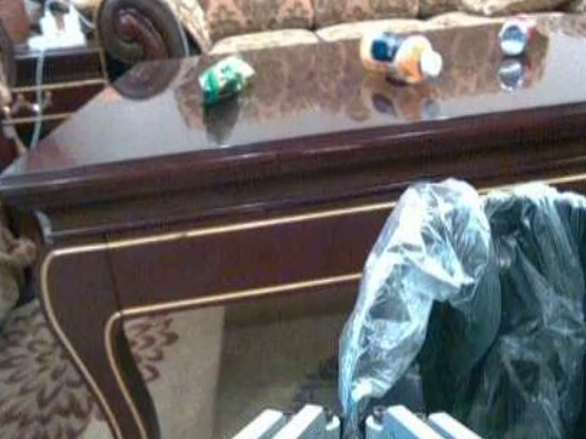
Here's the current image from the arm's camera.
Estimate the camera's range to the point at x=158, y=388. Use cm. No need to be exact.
Around 115 centimeters.

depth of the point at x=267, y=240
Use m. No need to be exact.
Around 0.77 meters.

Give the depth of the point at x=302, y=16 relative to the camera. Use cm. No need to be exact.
Around 233 centimeters.

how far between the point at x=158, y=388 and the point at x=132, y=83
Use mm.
Around 558 millimeters.

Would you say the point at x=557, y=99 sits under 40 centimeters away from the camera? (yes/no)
No.

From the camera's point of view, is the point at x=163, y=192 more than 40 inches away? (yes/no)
No.

